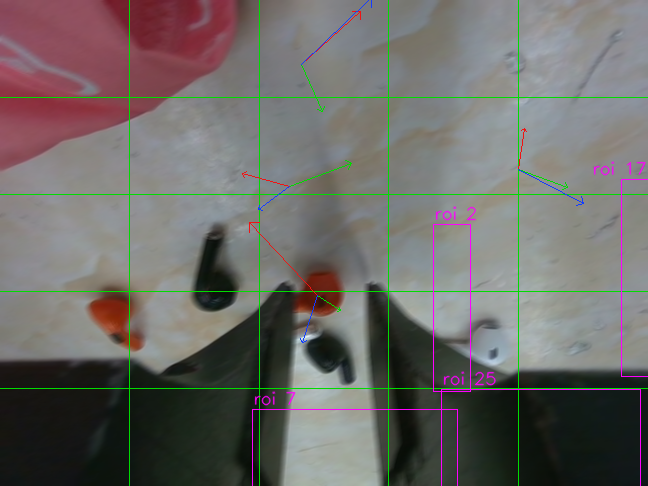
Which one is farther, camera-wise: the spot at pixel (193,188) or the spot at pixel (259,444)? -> the spot at pixel (193,188)
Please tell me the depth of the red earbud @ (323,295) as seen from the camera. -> about 14.7 cm
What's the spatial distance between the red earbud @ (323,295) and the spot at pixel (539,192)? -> about 8.2 cm
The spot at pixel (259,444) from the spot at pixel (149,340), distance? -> about 12.9 cm
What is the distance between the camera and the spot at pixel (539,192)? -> about 13.0 cm
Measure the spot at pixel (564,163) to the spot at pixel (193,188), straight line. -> about 12.1 cm
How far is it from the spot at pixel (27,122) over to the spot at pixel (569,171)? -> about 15.2 cm
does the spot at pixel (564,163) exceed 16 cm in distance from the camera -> no
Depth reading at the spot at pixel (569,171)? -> about 12.5 cm
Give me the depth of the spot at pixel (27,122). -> about 9.4 cm
